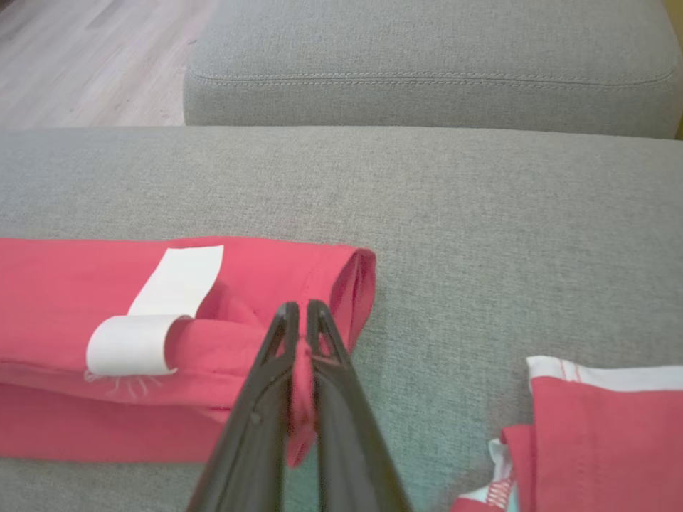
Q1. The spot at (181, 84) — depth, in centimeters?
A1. 101.3 cm

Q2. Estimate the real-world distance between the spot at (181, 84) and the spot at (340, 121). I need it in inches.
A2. 33.6 in

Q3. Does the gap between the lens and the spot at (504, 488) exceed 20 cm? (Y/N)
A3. N

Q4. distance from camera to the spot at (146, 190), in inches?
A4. 9.5 in

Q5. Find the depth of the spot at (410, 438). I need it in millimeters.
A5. 142 mm

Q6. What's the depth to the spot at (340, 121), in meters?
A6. 0.395 m

